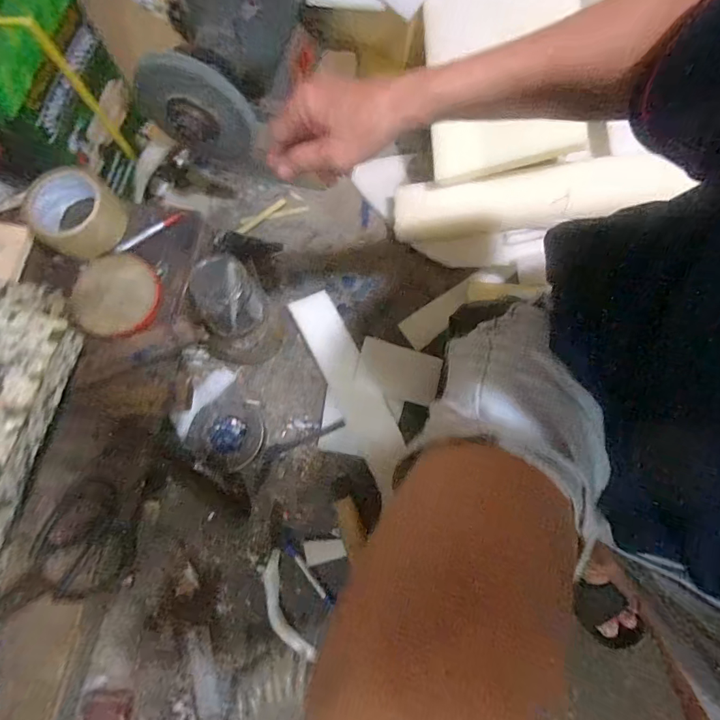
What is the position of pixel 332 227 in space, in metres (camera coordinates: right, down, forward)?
(-0.048, -0.235, 0.766)

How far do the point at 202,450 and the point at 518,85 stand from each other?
0.59 meters

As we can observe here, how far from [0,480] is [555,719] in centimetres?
70.1

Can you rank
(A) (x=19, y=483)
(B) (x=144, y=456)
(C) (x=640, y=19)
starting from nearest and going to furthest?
(C) (x=640, y=19)
(A) (x=19, y=483)
(B) (x=144, y=456)

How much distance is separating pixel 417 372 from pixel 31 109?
24.75 inches

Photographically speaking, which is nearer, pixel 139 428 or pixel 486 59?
pixel 486 59

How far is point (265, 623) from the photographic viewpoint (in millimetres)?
595

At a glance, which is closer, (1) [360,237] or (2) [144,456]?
(2) [144,456]

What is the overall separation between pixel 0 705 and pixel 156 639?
0.647 ft

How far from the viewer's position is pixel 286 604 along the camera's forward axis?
0.60 meters

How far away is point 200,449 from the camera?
2.142 feet

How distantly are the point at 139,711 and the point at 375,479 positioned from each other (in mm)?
429

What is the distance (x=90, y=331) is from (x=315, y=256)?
37.2 centimetres

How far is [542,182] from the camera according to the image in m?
0.64

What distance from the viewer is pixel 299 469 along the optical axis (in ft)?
2.15

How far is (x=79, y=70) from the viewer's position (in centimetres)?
61.7

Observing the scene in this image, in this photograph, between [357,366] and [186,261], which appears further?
[357,366]

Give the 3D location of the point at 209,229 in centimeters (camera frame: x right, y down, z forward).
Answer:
(-20.1, -17.4, 58.1)

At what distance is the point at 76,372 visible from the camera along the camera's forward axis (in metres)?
0.49

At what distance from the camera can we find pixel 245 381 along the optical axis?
2.282ft

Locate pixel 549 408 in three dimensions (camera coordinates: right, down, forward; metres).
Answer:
(0.129, 0.033, 0.296)

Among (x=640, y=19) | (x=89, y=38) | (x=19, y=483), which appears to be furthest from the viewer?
(x=89, y=38)

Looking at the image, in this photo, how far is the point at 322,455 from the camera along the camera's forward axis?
657 mm
